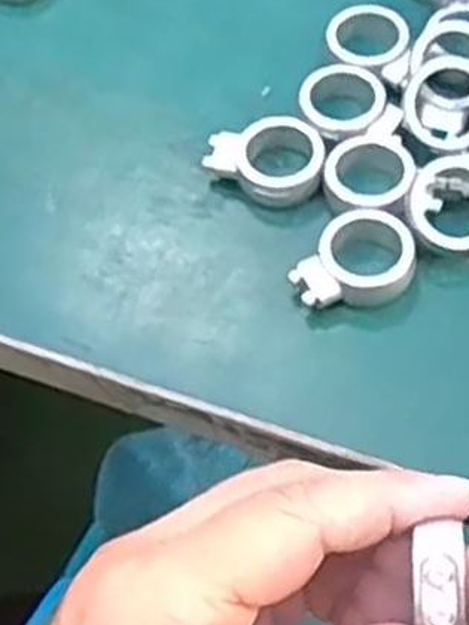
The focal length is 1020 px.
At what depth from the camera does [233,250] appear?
11.39 inches

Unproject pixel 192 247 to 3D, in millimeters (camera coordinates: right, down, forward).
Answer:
(-11, -18, 291)

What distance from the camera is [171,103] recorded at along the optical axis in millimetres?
321

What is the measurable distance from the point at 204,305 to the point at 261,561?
97 millimetres

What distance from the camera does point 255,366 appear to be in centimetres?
26.9

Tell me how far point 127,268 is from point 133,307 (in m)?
0.01

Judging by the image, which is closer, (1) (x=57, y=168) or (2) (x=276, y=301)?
(2) (x=276, y=301)

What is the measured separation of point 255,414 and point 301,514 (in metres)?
0.06

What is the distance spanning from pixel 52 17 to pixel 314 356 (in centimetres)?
15.8

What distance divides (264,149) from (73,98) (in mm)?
65

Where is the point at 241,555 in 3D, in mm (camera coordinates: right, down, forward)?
(1, 48, 200)

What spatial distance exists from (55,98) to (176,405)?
0.373 ft

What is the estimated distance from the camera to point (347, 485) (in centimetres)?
20.7

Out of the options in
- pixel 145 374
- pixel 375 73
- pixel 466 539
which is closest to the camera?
pixel 466 539

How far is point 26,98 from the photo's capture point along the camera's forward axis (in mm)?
327

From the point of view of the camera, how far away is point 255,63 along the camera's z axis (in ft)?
1.08

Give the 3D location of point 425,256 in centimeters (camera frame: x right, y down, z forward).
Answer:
(5.3, -1.5, 28.0)

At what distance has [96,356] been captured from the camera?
0.28 m

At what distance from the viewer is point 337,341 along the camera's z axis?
0.27 m

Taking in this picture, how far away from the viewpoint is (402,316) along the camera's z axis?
0.902 ft

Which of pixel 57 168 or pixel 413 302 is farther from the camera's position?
pixel 57 168

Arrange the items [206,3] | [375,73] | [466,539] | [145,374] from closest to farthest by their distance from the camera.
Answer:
1. [466,539]
2. [145,374]
3. [375,73]
4. [206,3]
